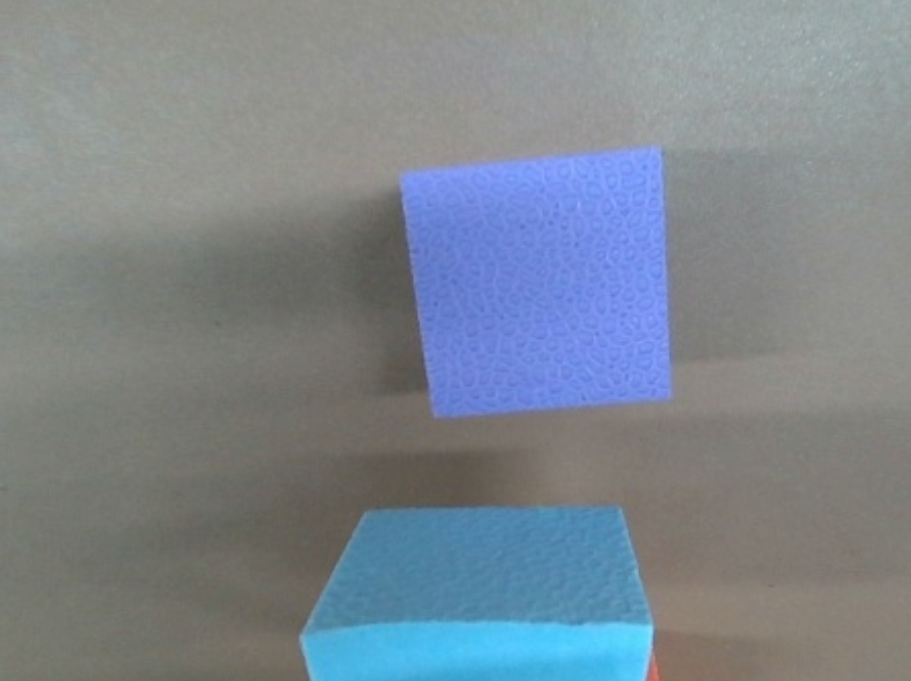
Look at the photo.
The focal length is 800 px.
Operator: Moving straight from the camera at a steady speed, which of the purple block at [533, 252] or the blue block at [475, 641] would be reached sooner?
Robot: the blue block
Operator: Suppose both were swapped for identical balls at the same spots. Which ball would appear tinier, the purple block at [533, 252] or the blue block at [475, 641]?
Robot: the purple block
